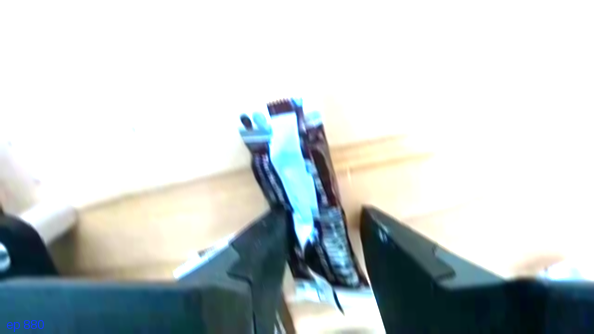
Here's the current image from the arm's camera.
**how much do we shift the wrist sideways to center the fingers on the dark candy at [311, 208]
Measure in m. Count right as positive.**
-0.006

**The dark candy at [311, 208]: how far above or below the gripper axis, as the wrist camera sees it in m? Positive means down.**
-0.012

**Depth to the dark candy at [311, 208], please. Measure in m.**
0.094

